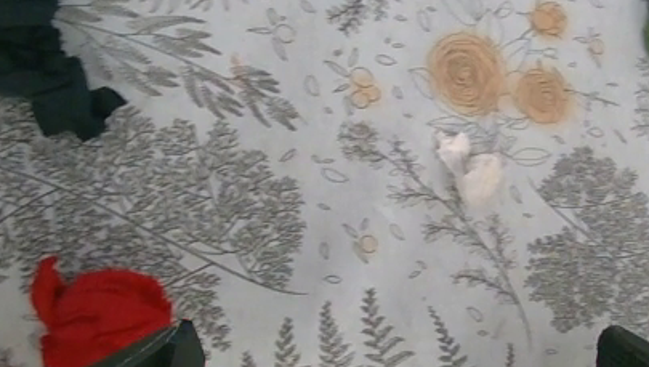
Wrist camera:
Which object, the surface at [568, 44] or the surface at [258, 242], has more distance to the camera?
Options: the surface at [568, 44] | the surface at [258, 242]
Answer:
the surface at [568, 44]
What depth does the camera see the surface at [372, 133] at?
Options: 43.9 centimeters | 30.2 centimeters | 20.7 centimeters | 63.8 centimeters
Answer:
30.2 centimeters
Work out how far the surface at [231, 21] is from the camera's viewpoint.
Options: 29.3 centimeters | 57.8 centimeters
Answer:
29.3 centimeters
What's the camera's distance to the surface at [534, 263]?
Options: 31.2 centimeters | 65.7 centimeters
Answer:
31.2 centimeters
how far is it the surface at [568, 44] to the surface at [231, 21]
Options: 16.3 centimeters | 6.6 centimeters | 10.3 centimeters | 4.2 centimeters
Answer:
16.3 centimeters
